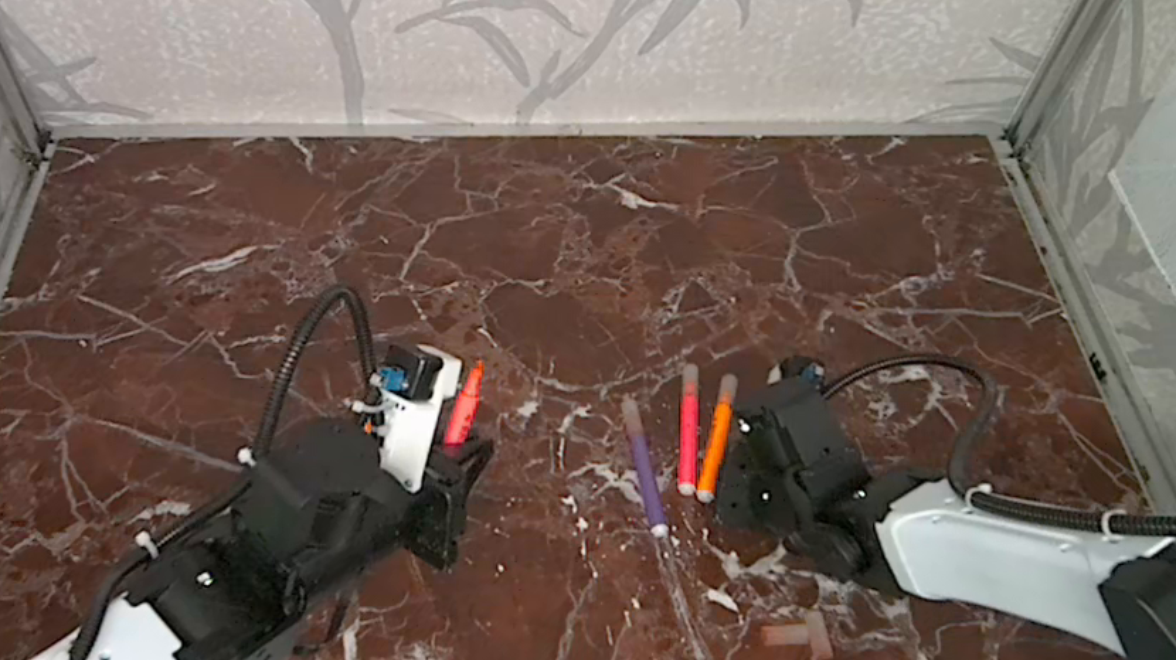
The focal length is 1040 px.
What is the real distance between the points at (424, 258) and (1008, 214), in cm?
65.3
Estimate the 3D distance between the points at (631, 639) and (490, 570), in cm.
13.1
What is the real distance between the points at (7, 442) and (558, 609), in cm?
53.7
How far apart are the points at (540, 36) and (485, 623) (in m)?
0.629
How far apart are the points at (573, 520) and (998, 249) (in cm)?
56.9
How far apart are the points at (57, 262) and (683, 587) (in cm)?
72.4
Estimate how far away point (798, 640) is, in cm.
86.1
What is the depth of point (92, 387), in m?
1.022
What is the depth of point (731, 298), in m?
1.088
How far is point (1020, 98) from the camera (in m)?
1.242
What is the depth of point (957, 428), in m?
0.992
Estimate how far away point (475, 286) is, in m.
1.103
